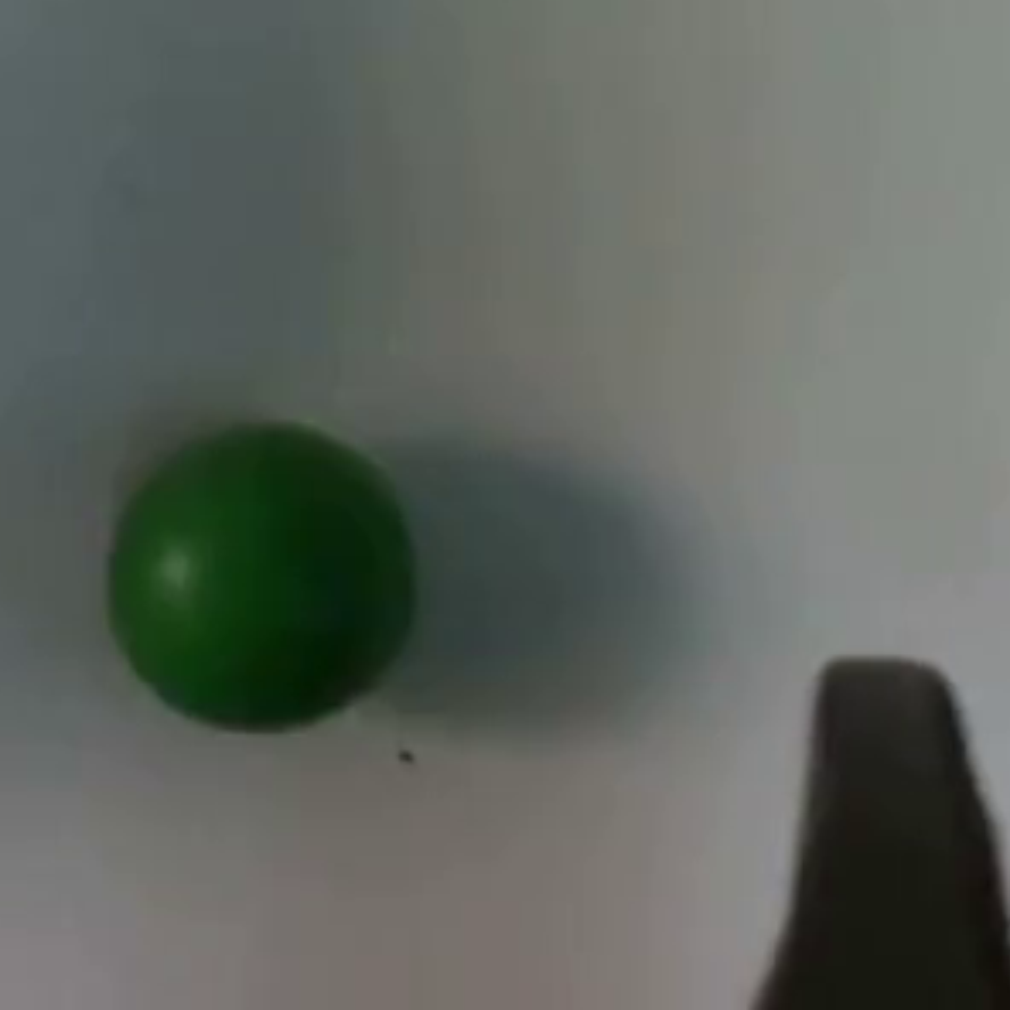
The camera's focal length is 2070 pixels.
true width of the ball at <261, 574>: 4.3 cm.
